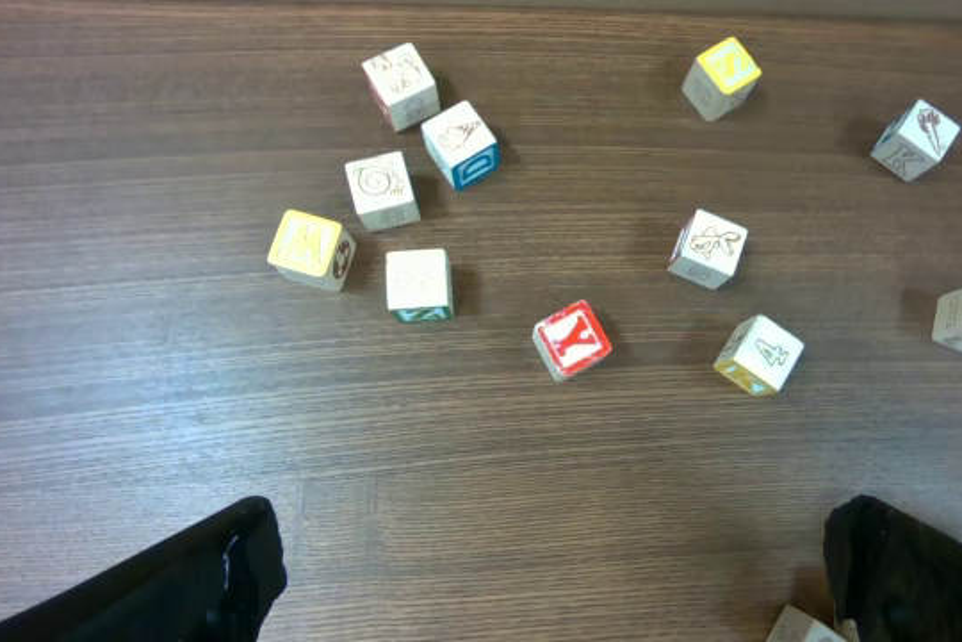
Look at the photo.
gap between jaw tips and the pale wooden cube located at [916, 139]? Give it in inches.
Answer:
13.8
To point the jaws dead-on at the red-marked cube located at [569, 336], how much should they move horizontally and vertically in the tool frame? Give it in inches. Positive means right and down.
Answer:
0.1, 2.4
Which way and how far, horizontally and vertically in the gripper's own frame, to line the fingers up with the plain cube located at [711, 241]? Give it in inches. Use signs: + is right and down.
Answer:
3.1, 1.0
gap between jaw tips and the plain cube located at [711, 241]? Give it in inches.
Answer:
9.5
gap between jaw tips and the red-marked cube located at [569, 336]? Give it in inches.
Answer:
7.8
